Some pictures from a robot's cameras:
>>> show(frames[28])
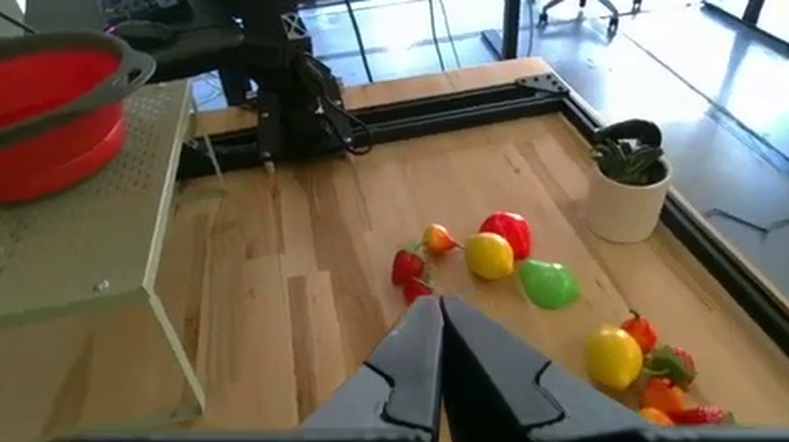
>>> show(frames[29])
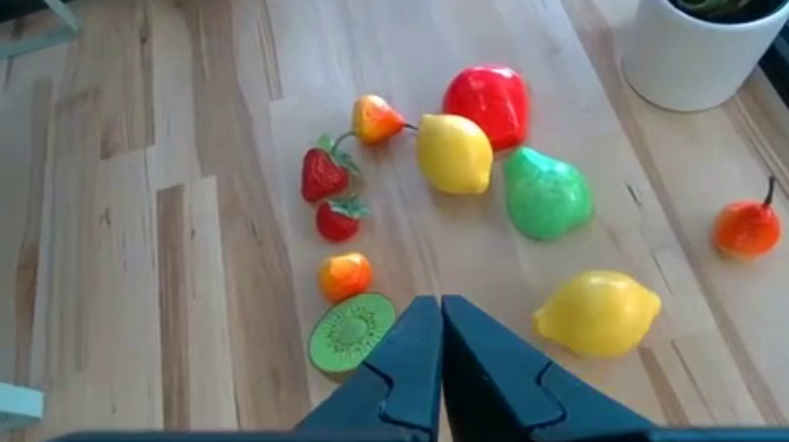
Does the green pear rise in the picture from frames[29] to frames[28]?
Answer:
No
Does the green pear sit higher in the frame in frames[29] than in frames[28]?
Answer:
Yes
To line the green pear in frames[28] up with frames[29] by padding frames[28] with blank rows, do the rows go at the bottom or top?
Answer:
Bottom
